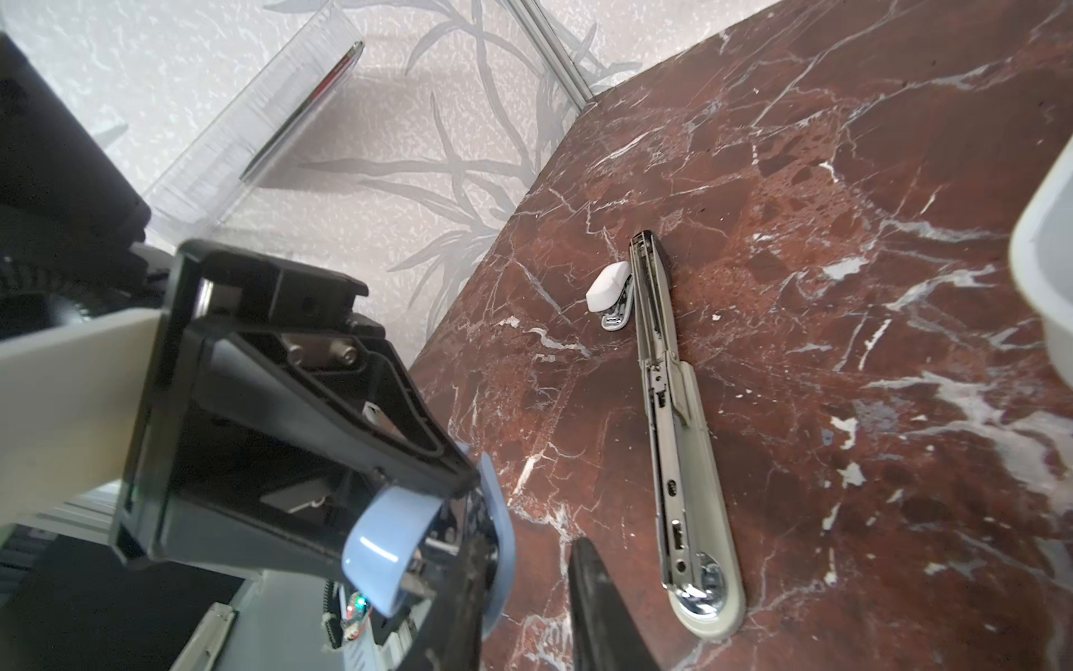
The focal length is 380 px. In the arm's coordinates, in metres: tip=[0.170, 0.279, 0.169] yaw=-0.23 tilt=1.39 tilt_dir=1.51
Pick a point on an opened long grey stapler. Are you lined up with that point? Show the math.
Opened long grey stapler: at (680, 443)
Where the gripper would land if it went straight down: (753, 665)
Offset right in the image ≈ 0.010 m (as if seen from straight overhead; perspective puts the point's pixel left of the landing spot)
Offset up in the image ≈ 0.095 m
Image right, in the arm's axes = (cos(yaw), sin(yaw)) = (cos(-0.23), sin(-0.23)) = (0.974, -0.228)
Image up, in the arm's axes = (-sin(yaw), cos(yaw)) = (0.228, 0.974)
Move = offset right × image right + offset up × image up = 0.010 × (0.974, -0.228) + 0.095 × (0.228, 0.974) = (0.031, 0.090) m
Target = tip + move = (0.170, 0.279) + (0.031, 0.090) = (0.201, 0.369) m
Length of the move = √(0.031² + 0.090²) = 0.095 m
Lined up (within 0.02 m)? 0.095 ≥ 0.02, so no
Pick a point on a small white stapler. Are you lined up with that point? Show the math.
Small white stapler: at (607, 286)
Where the gripper would land if it went straight down: (753, 665)
Offset right in the image ≈ 0.000 m
Offset up in the image ≈ 0.245 m
Image right, in the arm's axes = (cos(yaw), sin(yaw)) = (cos(-0.23), sin(-0.23)) = (0.974, -0.228)
Image up, in the arm's axes = (-sin(yaw), cos(yaw)) = (0.228, 0.974)
Move = offset right × image right + offset up × image up = 0.000 × (0.974, -0.228) + 0.245 × (0.228, 0.974) = (0.056, 0.239) m
Target = tip + move = (0.170, 0.279) + (0.056, 0.239) = (0.226, 0.518) m
Length of the move = √(0.056² + 0.239²) = 0.245 m
Lined up (within 0.02 m)? 0.245 ≥ 0.02, so no
